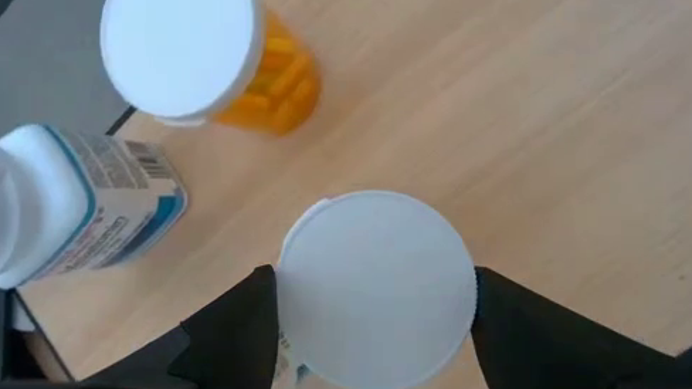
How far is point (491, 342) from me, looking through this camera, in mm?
The depth is 93 millimeters.
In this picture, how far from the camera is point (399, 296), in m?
The depth is 0.100 meters.
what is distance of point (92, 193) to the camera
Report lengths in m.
0.137 meters, roughly.
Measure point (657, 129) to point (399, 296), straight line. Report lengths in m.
About 0.108 meters, straight-line.
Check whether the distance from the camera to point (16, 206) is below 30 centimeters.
yes
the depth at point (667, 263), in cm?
The depth is 14.7 centimeters.
